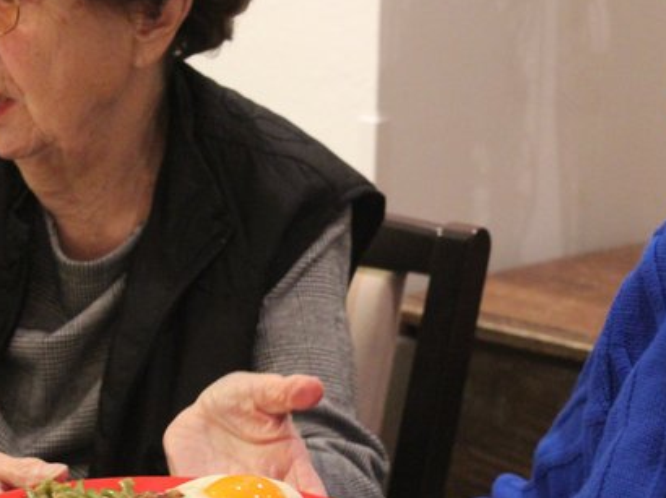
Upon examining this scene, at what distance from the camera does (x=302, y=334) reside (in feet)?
6.00

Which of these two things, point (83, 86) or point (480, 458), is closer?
point (83, 86)

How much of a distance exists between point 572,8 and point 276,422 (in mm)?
1618

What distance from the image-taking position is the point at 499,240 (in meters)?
3.07

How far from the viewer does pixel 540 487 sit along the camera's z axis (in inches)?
65.8

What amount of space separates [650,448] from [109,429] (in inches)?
23.3

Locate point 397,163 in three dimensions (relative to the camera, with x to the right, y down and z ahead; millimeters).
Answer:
(101, -136, 2800)

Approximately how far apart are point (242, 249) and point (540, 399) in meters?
0.92

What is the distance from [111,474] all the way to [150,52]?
0.44 meters

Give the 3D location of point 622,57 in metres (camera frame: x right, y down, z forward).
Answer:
(0.53, -0.35, 3.23)

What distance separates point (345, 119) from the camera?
2785 millimetres

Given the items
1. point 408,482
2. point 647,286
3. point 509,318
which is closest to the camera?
point 647,286

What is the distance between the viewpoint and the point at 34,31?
5.87 feet

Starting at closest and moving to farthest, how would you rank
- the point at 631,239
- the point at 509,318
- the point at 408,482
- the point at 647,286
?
the point at 647,286 → the point at 408,482 → the point at 509,318 → the point at 631,239

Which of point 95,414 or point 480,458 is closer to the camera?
point 95,414

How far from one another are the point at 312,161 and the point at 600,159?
1.45 meters

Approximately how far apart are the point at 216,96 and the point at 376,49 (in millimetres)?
788

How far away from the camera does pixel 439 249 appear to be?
190cm

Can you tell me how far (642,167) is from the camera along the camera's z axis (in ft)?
11.0

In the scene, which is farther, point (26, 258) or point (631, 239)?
point (631, 239)

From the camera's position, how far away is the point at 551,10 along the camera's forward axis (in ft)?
10.0

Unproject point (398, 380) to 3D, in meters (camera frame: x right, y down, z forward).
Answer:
(0.08, 0.15, 2.09)

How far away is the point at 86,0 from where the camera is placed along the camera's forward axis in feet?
5.93
